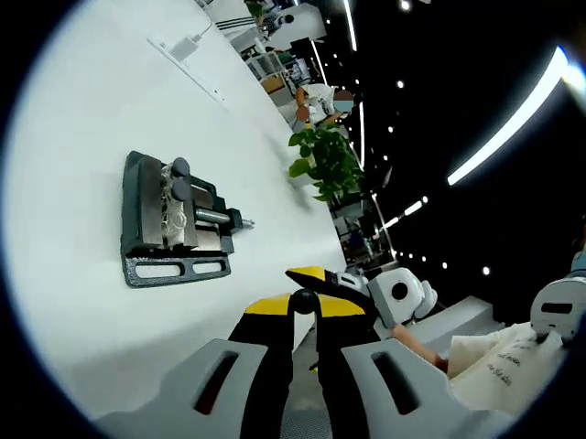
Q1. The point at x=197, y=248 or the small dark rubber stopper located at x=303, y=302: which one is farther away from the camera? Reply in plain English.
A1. In this photo, of the point at x=197, y=248 and the small dark rubber stopper located at x=303, y=302, the more distant one is the point at x=197, y=248.

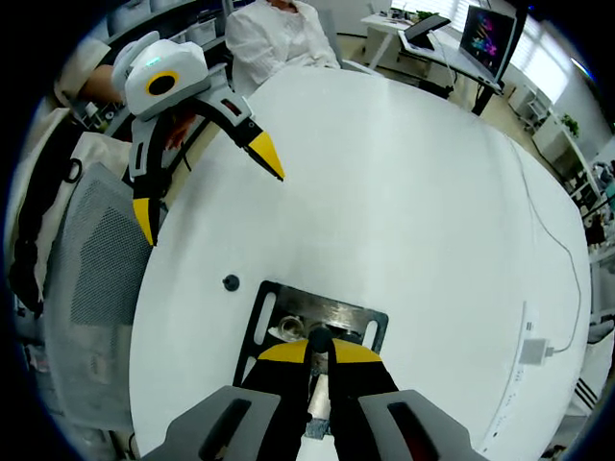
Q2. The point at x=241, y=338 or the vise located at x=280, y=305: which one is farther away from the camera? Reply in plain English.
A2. In this photo, of the point at x=241, y=338 and the vise located at x=280, y=305, the more distant one is the point at x=241, y=338.

